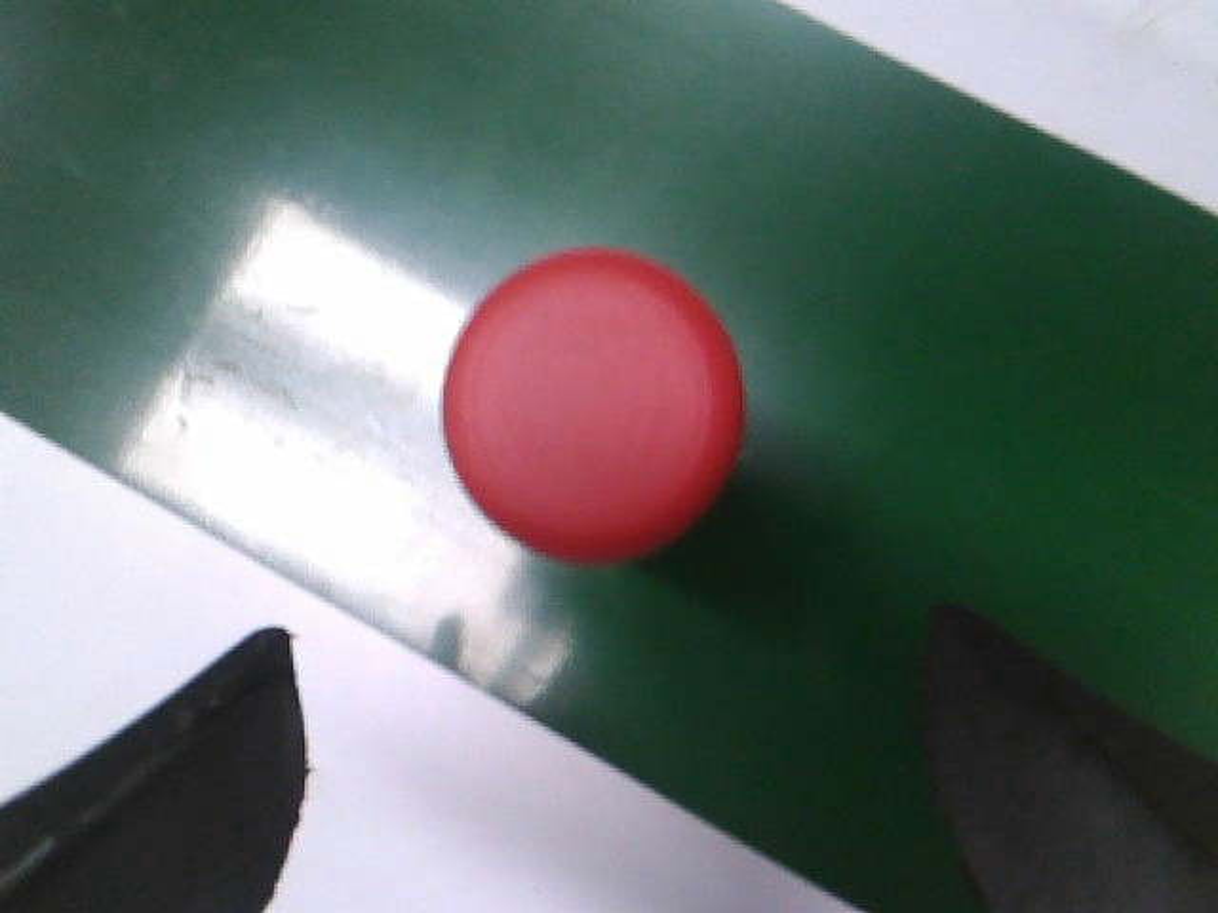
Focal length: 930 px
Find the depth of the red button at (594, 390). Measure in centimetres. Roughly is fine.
10cm
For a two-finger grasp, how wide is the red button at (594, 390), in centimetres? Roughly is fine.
3cm
